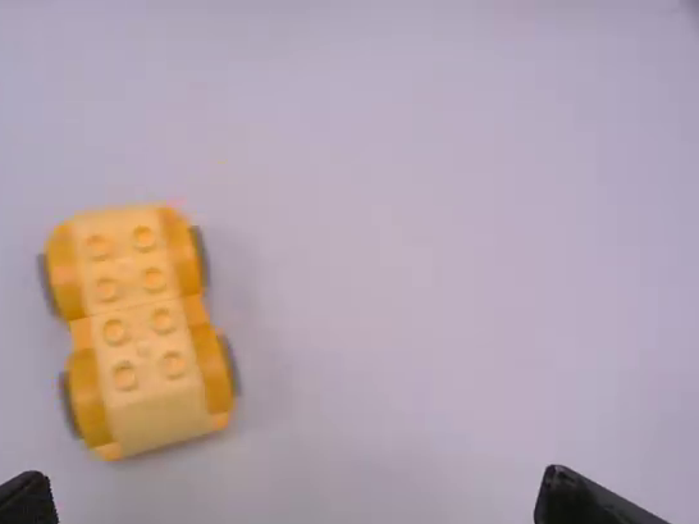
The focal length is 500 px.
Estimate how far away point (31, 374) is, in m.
0.20
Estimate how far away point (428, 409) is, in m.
0.23
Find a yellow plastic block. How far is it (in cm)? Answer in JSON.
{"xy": [149, 374], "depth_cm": 16.7}
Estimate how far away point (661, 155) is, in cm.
30.6
